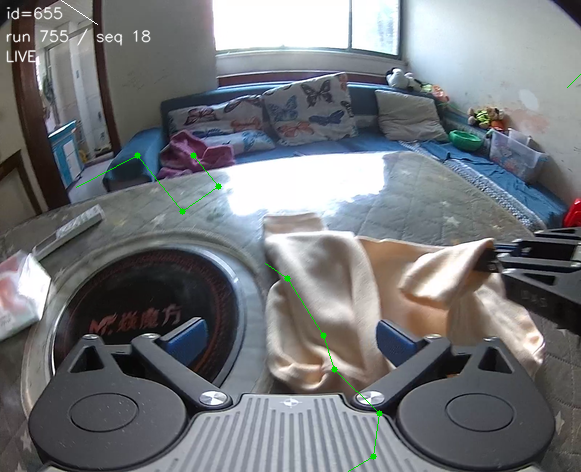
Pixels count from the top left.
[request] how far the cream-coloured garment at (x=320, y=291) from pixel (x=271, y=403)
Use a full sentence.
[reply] The distance of the cream-coloured garment at (x=320, y=291) from pixel (x=271, y=403) is about 17.4 cm.
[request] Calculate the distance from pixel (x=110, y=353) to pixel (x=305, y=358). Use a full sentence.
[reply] The straight-line distance between pixel (x=110, y=353) and pixel (x=305, y=358) is 14.9 cm.
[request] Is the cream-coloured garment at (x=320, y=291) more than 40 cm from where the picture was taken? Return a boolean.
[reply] False
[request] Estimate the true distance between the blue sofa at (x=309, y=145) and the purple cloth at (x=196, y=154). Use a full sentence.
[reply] The vector from the blue sofa at (x=309, y=145) to the purple cloth at (x=196, y=154) has a length of 69.4 cm.
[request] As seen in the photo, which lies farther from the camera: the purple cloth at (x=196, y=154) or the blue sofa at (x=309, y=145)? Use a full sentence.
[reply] In this photo, of the purple cloth at (x=196, y=154) and the blue sofa at (x=309, y=145), the more distant one is the blue sofa.
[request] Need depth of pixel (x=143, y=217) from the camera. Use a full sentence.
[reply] The z-distance from the camera to pixel (x=143, y=217) is 37.1 cm.
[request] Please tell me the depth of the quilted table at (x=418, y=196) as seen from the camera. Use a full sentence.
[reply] The quilted table at (x=418, y=196) appears at a camera distance of 40.7 cm.
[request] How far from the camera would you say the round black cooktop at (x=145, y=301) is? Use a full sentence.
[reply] From where the picture was taken, the round black cooktop at (x=145, y=301) is about 25.0 cm away.
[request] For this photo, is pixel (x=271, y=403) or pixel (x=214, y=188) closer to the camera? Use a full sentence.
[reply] Out of pixel (x=271, y=403) and pixel (x=214, y=188), closest to the camera is pixel (x=271, y=403).
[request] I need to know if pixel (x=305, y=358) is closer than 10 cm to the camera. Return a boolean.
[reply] False
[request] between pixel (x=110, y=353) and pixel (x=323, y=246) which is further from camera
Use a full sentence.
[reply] Between pixel (x=110, y=353) and pixel (x=323, y=246), the one lying at greater depth is pixel (x=323, y=246).
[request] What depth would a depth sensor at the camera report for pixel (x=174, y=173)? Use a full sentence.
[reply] Seen from the camera, pixel (x=174, y=173) lies at a depth of 115.4 cm.
